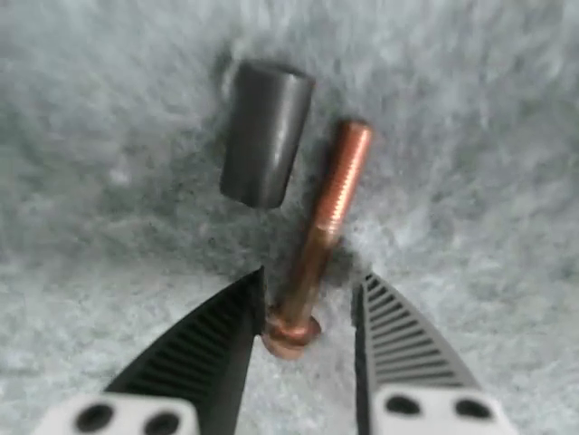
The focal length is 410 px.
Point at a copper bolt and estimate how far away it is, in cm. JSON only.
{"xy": [292, 326], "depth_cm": 12.7}
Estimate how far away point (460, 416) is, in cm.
6.7
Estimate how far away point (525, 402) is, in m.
0.150
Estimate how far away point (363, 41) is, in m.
0.102
